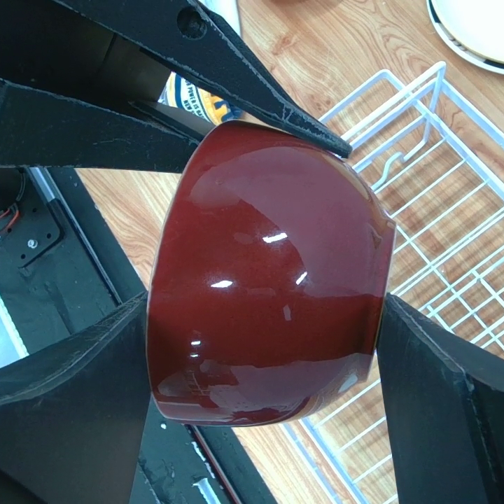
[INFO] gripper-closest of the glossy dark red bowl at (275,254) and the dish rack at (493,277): the glossy dark red bowl
